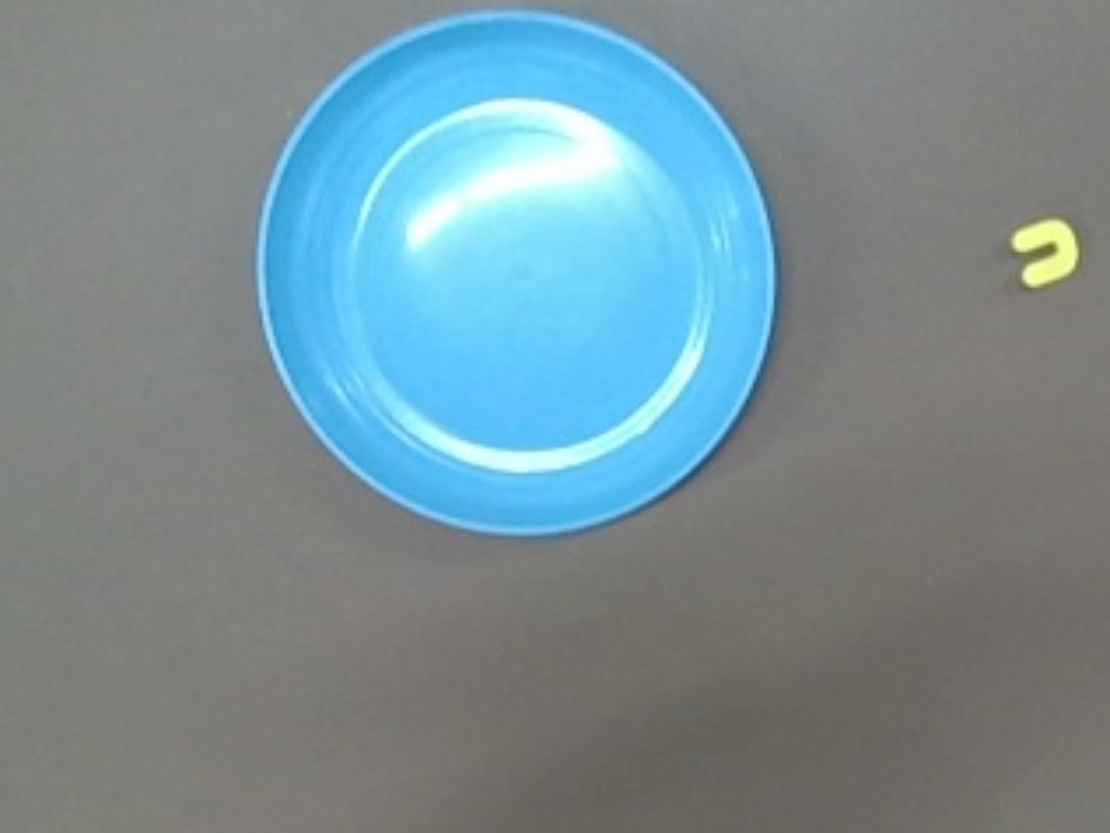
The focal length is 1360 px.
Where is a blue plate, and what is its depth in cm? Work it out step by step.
Pixel: (512, 218)
Edges: (516, 12), (516, 533)
Span in pixels = 533 − 12 = 521 px
Physical span ≈ 19.8 cm
Distance = focal length × physical span ÷ span in pixels = 1360 × 19.8 ÷ 521 = 51.7 cm
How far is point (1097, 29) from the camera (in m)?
0.532
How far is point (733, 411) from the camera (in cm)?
53.5
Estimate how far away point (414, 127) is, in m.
0.520
